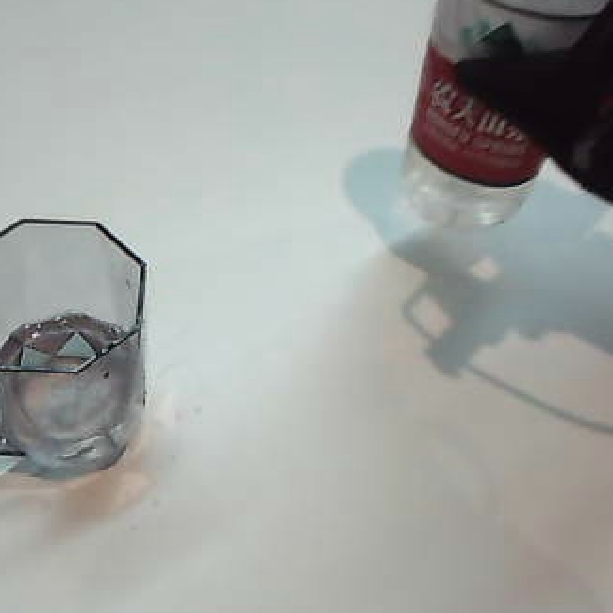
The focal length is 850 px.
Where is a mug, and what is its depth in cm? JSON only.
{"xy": [34, 317], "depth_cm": 40.4}
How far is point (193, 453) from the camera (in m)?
0.419
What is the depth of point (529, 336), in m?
0.458
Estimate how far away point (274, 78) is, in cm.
56.8
